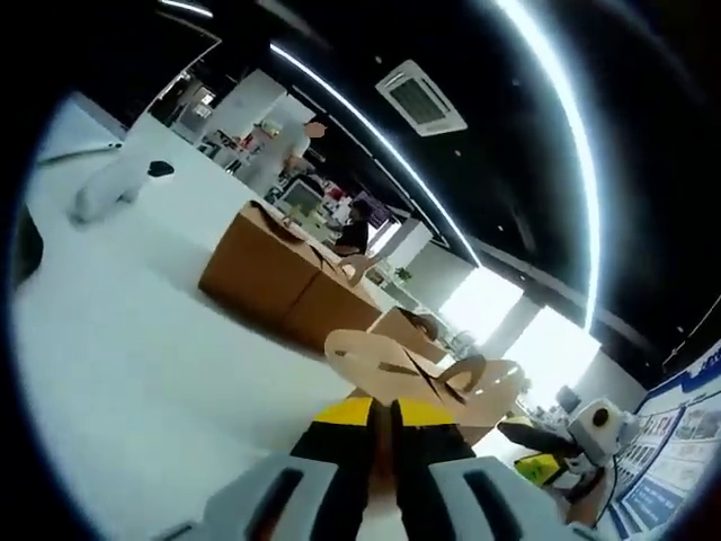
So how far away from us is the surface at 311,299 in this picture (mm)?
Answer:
~235 mm
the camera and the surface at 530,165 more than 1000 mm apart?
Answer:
yes
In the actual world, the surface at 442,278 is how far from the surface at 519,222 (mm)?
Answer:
~2588 mm
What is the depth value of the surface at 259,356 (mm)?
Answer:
~179 mm
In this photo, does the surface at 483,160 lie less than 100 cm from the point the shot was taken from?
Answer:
no
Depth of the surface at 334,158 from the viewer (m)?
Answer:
~5.214 m
